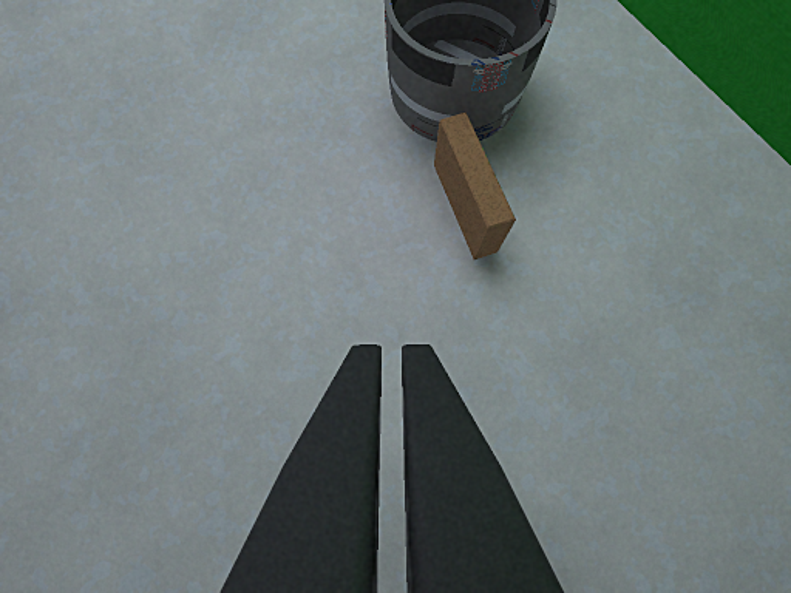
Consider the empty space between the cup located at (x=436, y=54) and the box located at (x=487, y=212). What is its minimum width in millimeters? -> 8
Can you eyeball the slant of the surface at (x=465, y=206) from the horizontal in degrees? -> 90
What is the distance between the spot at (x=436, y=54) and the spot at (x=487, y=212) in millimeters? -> 80
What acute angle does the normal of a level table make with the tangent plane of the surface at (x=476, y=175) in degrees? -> 89
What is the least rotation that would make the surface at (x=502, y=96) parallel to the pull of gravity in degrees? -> 2
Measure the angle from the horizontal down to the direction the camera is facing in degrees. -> 74
